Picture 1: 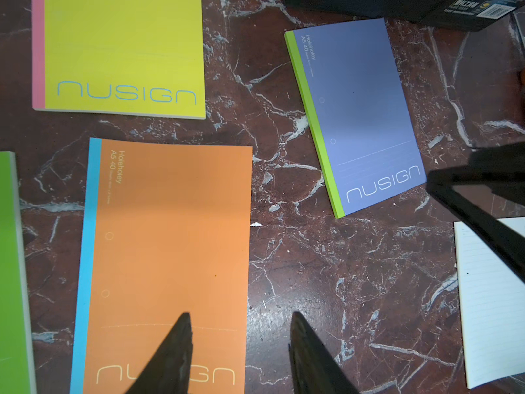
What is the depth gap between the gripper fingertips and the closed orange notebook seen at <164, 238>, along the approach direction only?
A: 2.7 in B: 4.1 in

B

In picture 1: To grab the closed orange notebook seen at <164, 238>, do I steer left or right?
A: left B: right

A

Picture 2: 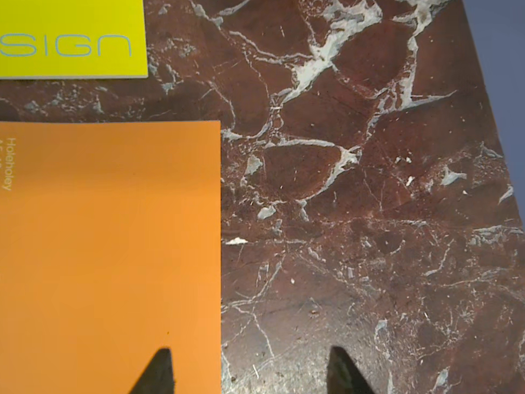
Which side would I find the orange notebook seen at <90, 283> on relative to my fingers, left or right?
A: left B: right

A

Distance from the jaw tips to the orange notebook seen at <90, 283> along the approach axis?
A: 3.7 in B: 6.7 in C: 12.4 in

A

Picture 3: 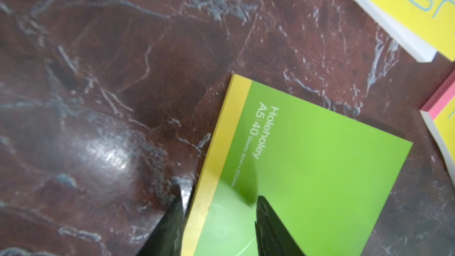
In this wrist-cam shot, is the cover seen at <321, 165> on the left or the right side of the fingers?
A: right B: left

A

